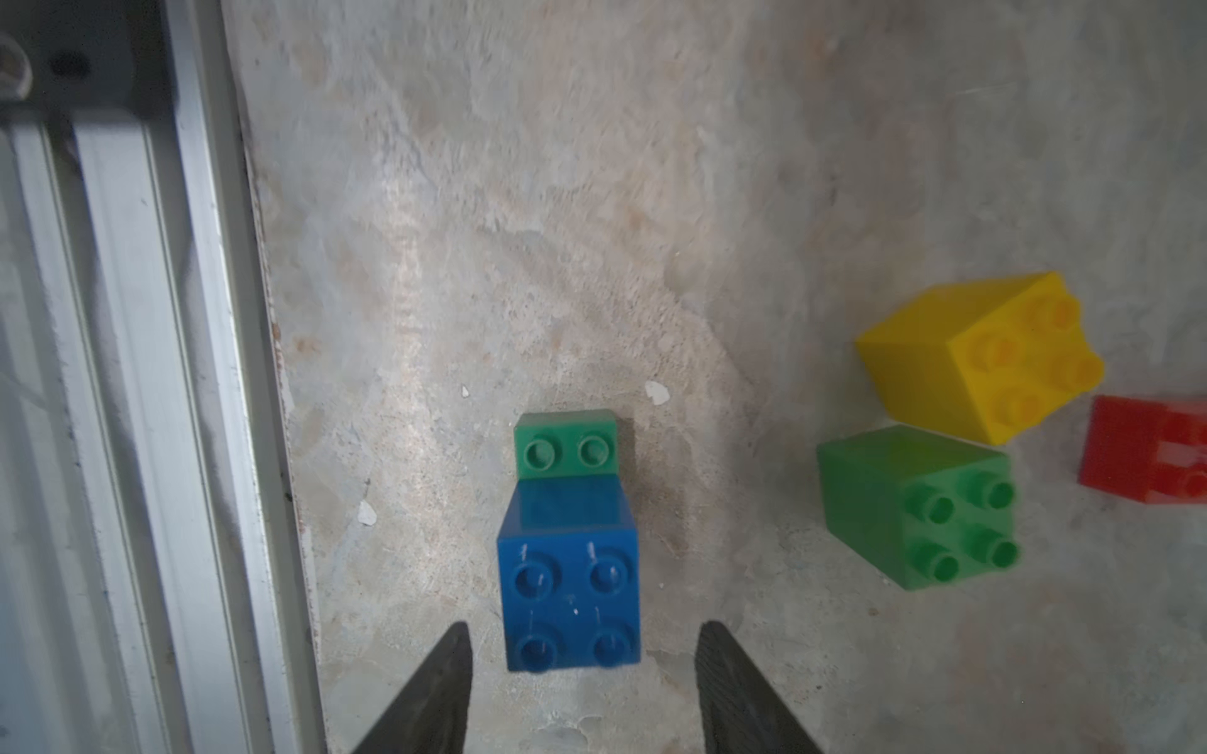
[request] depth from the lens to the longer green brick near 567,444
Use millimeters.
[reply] approx. 129 mm
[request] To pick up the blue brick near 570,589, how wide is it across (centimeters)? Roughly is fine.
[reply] approx. 3 cm
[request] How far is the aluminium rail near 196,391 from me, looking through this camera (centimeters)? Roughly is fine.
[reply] approx. 14 cm
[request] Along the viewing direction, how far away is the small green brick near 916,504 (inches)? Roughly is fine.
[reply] approx. 5 in
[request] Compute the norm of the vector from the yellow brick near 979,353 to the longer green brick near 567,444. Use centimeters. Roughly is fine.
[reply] approx. 11 cm
